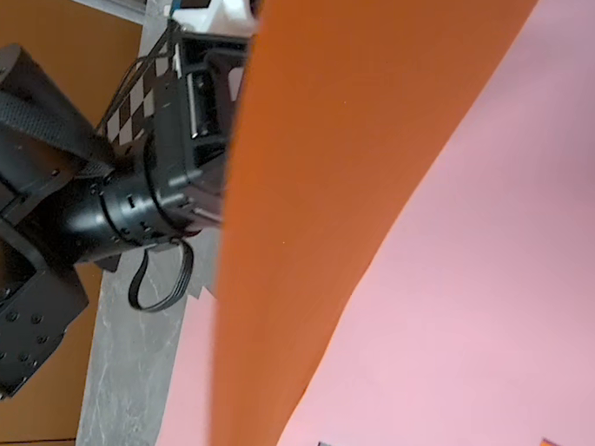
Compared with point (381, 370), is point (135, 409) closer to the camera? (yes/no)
No.
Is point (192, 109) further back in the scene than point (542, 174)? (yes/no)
No.
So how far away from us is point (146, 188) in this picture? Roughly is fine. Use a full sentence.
In camera coordinates, point (146, 188) has a depth of 30 centimeters.
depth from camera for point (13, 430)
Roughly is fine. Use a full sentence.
Relative to the camera, point (13, 430) sits at a depth of 79 centimeters.
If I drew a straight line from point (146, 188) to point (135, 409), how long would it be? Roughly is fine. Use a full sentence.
The vector from point (146, 188) to point (135, 409) has a length of 46 centimeters.
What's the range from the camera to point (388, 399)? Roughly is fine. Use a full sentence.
The depth of point (388, 399) is 40 centimeters.
